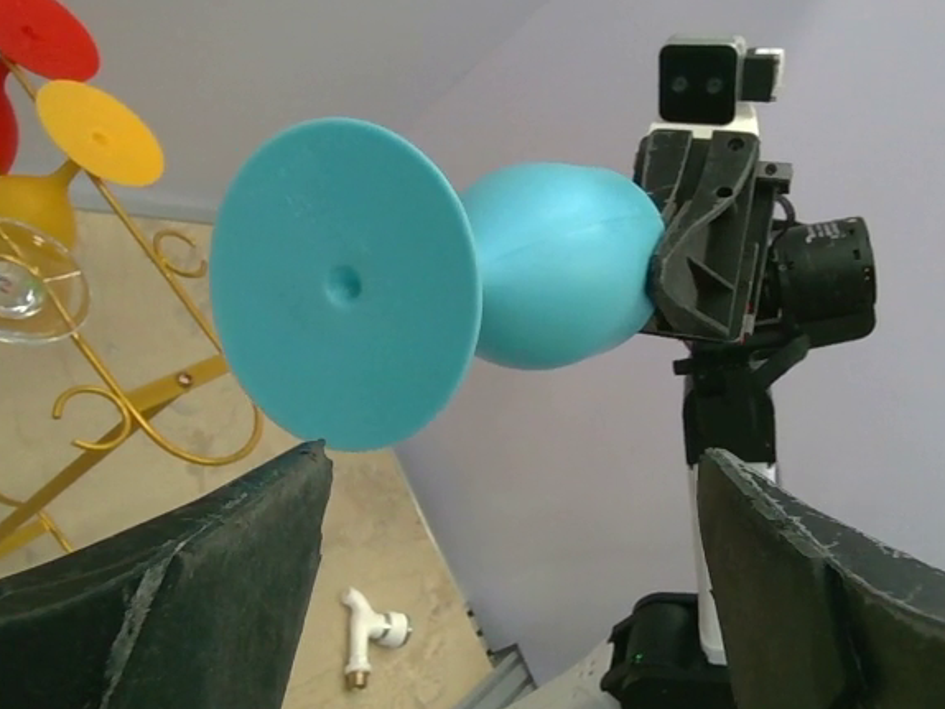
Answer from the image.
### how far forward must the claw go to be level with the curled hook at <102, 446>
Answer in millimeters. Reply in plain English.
The curled hook at <102, 446> lies ahead of the gripper tips, along the gripper axis, by 148 millimeters.

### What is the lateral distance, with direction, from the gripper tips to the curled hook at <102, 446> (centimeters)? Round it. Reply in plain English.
In the left-right direction, the curled hook at <102, 446> is displaced from the claw by 26 centimeters left.

